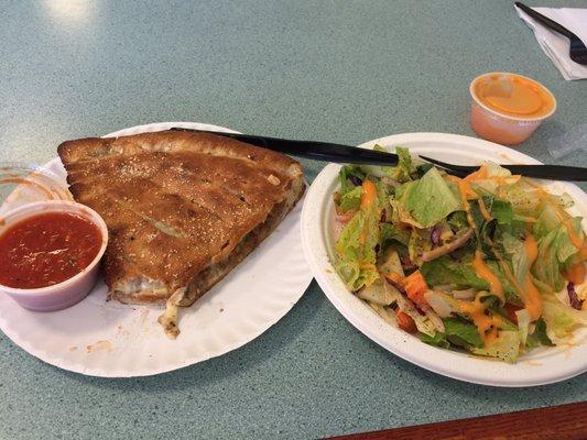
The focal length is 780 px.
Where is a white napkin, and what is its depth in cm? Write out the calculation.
Location: (557, 40)
Endpoints: (546, 8), (578, 78)
Apparent size = √((578 − 546)² + (78 − 8)²) = 77 px
Actual size ≈ 7.9 cm
Depth = focal length × actual size / apparent size = 780 × 7.9 / 77 = 80.0 cm
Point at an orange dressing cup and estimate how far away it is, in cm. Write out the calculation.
Location: (509, 107)
Endpoints: (471, 107), (555, 106)
Apparent size = √((555 − 471)² + (107 − 106)²) = 84 px
Actual size ≈ 7.0 cm
Depth = focal length × actual size / apparent size = 780 × 7.0 / 84 = 65.0 cm
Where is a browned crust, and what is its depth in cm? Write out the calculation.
Location: (180, 206)
Endpoints: (76, 199), (299, 197)
Apparent size = √((299 − 76)² + (199 − 197)²) = 223 px
Actual size ≈ 15.9 cm
Depth = focal length × actual size / apparent size = 780 × 15.9 / 223 = 55.6 cm
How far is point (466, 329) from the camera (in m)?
0.486
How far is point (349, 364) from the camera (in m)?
0.505
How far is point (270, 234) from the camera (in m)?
0.569
